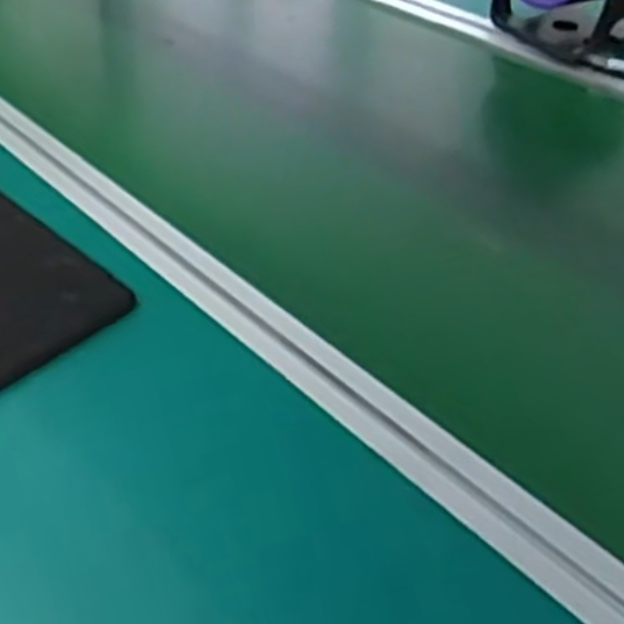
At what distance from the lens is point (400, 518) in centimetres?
52.1

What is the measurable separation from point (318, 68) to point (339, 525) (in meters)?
0.901

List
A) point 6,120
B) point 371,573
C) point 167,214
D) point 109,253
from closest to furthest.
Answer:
1. point 371,573
2. point 109,253
3. point 6,120
4. point 167,214

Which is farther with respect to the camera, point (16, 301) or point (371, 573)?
point (16, 301)

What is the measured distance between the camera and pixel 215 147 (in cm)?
159.1

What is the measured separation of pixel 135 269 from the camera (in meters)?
0.674

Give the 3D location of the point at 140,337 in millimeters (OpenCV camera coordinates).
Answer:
(-115, 17, 629)

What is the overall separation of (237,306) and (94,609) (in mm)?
224

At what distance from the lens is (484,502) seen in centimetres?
53.5

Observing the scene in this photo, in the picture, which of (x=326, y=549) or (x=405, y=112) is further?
(x=405, y=112)

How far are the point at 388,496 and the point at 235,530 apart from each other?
0.275 ft

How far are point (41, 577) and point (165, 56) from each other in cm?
122.9

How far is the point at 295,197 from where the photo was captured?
4.851 ft

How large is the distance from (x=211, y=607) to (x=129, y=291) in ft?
0.785

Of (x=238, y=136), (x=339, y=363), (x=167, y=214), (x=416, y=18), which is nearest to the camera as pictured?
(x=339, y=363)

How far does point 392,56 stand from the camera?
117.3cm

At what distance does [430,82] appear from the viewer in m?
1.141

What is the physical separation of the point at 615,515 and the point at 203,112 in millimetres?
957

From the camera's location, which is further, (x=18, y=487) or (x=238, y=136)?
(x=238, y=136)

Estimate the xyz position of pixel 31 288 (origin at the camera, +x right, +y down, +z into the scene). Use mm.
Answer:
(-195, -15, 643)

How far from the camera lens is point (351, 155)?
132.8cm

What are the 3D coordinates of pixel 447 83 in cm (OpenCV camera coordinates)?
(15.9, -26.9, 111.4)

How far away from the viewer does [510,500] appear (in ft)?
1.761
